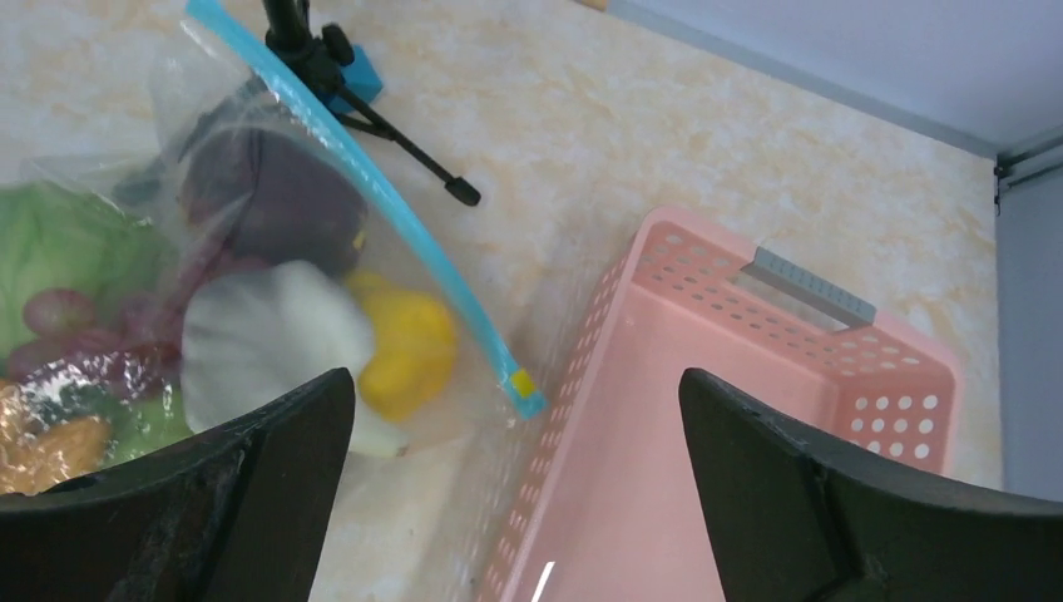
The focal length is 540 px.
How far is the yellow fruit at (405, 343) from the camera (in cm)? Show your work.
Physical size ~ 6.8 cm
Edges: (399, 288), (413, 411)
Size in the image = sqrt((413 - 399)**2 + (411 - 288)**2) = 124 px
Depth = focal length * physical size / size in the image = 540 * 6.8 / 124 = 29.6 cm
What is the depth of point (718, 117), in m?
0.413
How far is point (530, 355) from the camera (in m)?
0.337
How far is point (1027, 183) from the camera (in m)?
0.496
